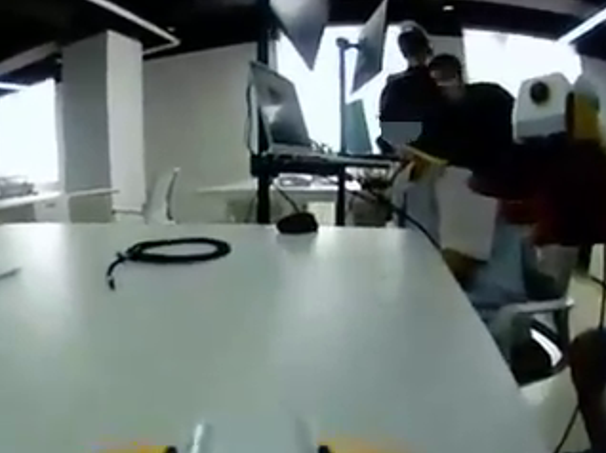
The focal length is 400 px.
Prompt: distance camera the point at <132, 187>
Roughly is fine.
Response: Around 4.5 meters

Prompt: The point at <222, 8> is how far from the camera? Roughly is fine.
Response: Around 4.3 meters

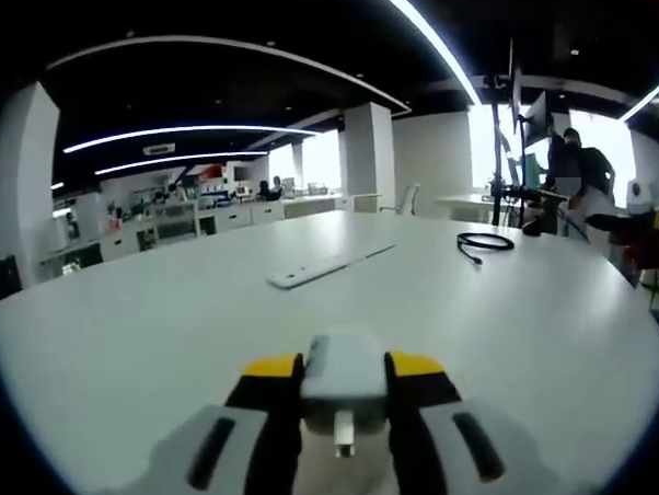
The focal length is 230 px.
Prompt: distance camera the point at <348, 296>
Roughly is fine.
Response: Around 0.3 meters

Prompt: The point at <232, 102> is how far from the camera? Roughly is fine.
Response: Around 3.5 meters

